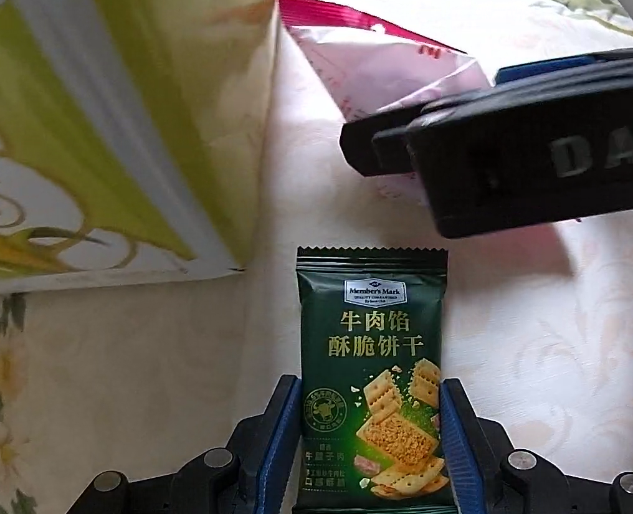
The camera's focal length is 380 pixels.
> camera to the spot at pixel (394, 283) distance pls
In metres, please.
Around 0.116 m
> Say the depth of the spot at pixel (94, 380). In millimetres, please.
Around 121 mm
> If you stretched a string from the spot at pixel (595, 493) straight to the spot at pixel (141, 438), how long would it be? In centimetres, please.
Around 13.5 cm
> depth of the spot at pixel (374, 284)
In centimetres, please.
Around 11.7 cm
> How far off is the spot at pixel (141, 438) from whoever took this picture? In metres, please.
Around 0.113 m
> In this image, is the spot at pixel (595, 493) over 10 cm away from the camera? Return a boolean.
False
